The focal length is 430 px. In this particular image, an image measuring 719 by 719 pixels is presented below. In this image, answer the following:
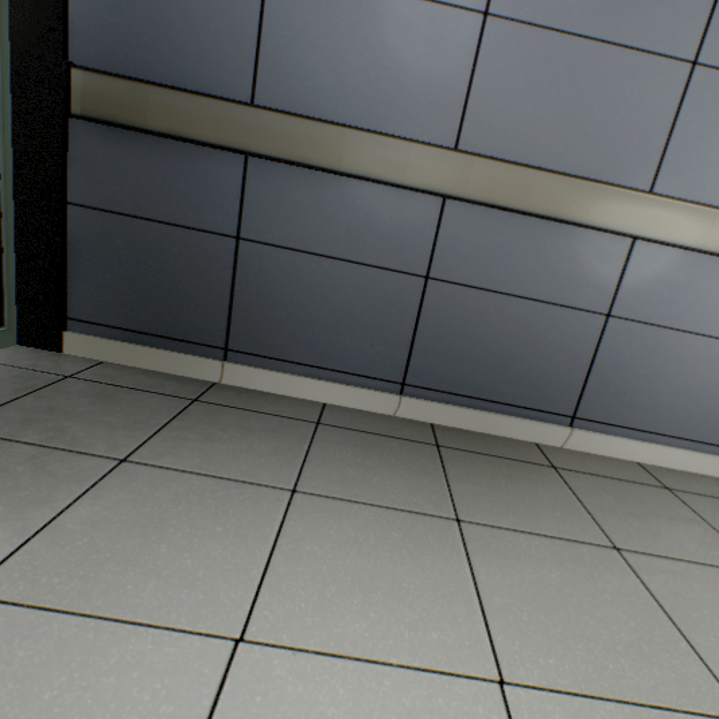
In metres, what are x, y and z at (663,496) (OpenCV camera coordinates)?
(1.24, 0.56, 1.68)

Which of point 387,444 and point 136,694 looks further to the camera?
point 387,444

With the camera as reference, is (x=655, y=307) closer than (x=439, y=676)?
No

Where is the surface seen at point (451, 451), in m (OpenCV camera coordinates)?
(0.38, 0.38, 1.73)

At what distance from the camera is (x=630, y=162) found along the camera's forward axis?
1.68 m

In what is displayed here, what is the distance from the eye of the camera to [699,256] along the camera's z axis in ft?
5.76

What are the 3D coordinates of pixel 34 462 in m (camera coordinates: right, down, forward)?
(-0.87, 0.28, 1.21)

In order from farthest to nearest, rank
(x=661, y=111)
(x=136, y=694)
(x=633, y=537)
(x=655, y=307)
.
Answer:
(x=655, y=307)
(x=661, y=111)
(x=633, y=537)
(x=136, y=694)

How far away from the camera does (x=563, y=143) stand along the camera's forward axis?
1.68 metres

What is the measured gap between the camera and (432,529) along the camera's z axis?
3.99ft

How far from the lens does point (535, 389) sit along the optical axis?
1.94m

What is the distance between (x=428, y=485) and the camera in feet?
4.75

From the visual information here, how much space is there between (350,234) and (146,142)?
0.88 meters

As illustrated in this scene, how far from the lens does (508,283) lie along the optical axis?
72.0 inches

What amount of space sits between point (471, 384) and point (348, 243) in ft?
2.75

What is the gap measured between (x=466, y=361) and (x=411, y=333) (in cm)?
28

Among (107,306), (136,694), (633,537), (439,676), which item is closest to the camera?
(136,694)

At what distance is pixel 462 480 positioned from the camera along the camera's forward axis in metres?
1.52

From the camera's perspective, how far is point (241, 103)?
1.66 meters

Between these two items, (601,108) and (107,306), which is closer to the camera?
(601,108)

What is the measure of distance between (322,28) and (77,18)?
912 mm

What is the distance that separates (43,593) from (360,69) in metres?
1.85

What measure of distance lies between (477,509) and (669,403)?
4.06ft
